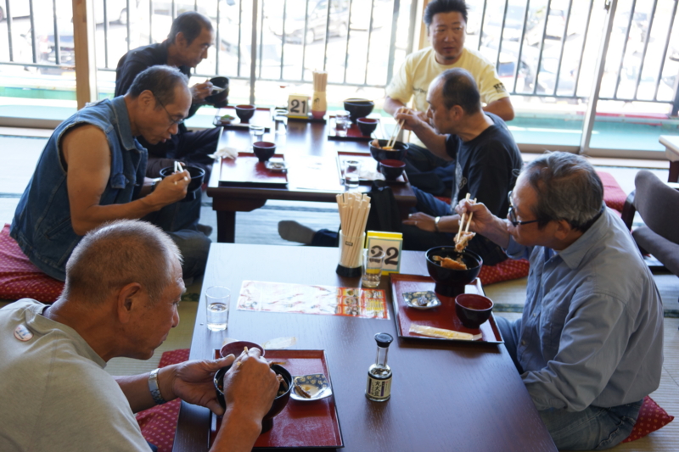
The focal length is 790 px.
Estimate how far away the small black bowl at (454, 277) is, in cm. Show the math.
Endpoints: (426, 263), (482, 263)
Actual span ≈ 15.3 cm
Span in the image = 482 - 426 = 56 px
Distance from the camera = focal length × actual span / span in the image = 790 × 15.3 / 56 = 215.8 cm
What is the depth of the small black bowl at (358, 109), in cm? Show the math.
Endpoints: (343, 106), (374, 106)
Actual span ≈ 14.6 cm
Span in the image = 374 - 343 = 31 px
Distance from the camera = focal length × actual span / span in the image = 790 × 14.6 / 31 = 372.1 cm
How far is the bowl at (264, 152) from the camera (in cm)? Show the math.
Endpoints: (252, 148), (275, 148)
Actual span ≈ 9.5 cm
Span in the image = 275 - 252 = 23 px
Distance from the camera = focal length × actual span / span in the image = 790 × 9.5 / 23 = 326.3 cm
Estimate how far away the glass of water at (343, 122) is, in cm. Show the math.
Endpoints: (343, 111), (343, 137)
Actual span ≈ 12.2 cm
Span in the image = 137 - 111 = 26 px
Distance from the camera = focal length × actual span / span in the image = 790 × 12.2 / 26 = 370.7 cm
